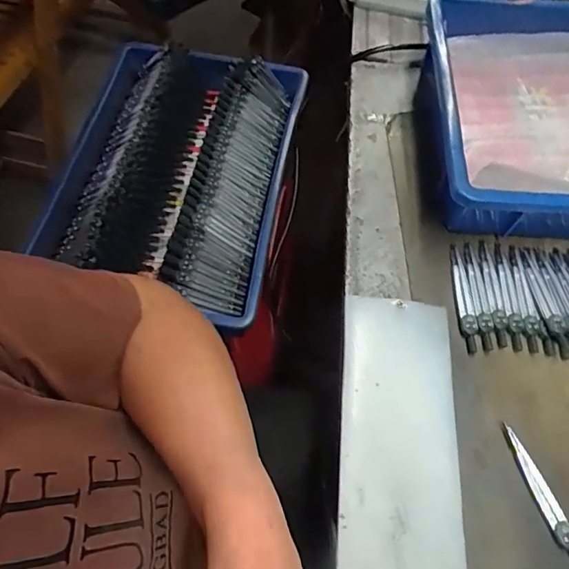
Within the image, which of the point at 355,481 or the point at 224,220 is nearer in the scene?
the point at 355,481

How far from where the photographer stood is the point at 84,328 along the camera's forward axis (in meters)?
0.268

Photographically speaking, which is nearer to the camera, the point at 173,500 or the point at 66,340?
the point at 66,340

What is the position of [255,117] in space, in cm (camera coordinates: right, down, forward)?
(-4.0, -23.3, 68.9)

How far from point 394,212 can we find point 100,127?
17.31 inches

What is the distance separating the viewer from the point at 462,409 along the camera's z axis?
1.361ft

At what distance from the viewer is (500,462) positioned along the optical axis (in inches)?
15.58

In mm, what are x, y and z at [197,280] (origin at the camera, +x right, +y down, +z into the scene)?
(-98, -4, 555)

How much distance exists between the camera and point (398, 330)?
439 mm

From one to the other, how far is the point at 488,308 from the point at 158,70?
1.705 ft

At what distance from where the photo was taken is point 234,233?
611 mm

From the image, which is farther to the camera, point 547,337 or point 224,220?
point 224,220

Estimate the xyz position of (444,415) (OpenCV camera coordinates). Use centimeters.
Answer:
(13.3, 10.9, 41.1)

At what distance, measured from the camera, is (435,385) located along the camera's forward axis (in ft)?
1.383

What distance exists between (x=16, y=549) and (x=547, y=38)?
2.220 ft

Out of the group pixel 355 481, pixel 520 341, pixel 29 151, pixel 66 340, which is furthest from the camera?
pixel 29 151

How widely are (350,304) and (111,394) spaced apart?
0.229 m

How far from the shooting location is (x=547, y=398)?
423 mm

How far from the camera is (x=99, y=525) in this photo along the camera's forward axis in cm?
24.9

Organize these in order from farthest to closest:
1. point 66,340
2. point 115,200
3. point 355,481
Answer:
point 115,200 > point 355,481 > point 66,340

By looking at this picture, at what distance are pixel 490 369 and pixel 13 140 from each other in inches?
42.94

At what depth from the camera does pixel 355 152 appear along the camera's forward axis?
0.538m

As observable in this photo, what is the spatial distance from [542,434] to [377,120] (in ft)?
1.163
